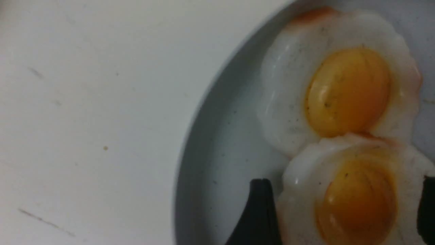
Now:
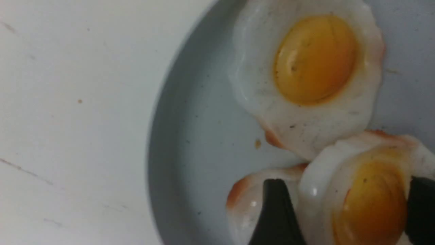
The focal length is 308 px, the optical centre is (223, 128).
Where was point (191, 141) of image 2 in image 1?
[220, 183]
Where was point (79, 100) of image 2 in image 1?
[105, 147]
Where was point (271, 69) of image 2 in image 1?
[302, 106]
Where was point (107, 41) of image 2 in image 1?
[133, 84]
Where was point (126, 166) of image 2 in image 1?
[151, 211]
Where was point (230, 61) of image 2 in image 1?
[260, 99]
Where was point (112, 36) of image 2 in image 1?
[138, 79]
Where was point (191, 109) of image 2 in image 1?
[219, 150]
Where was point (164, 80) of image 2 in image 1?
[190, 120]
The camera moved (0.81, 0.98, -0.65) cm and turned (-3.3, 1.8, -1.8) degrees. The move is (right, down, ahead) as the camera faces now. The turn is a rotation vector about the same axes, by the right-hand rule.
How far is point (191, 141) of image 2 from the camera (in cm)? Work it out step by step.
In image 1: (220, 183)
Lens distortion: small
With the camera's turn undone = (220, 183) rotated by (3.3, -1.8, 1.8) degrees = (209, 165)
Shift in y = 165 - 141 = 24 px
Pixels from centre = 165 - 128 = 37 px
Depth = (focal length · move down - pixels from centre · move ahead) / shift = (308 · 0.98 - 37 · (-0.65)) / 24 = (301.84 - (-24.05)) / 24 = 325.89 / 24 = 13.6 cm
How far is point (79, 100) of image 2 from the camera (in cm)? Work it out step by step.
In image 1: (105, 147)
Lens distortion: small
With the camera's turn undone = (105, 147) rotated by (3.3, -1.8, 1.8) degrees = (94, 125)
Shift in y = 125 - 100 = 25 px
Pixels from centre = 125 - 128 = -3 px
Depth = (focal length · move down - pixels from centre · move ahead) / shift = (308 · 0.98 - (-3) · (-0.65)) / 25 = (301.84 - 1.95) / 25 = 299.89 / 25 = 12.0 cm
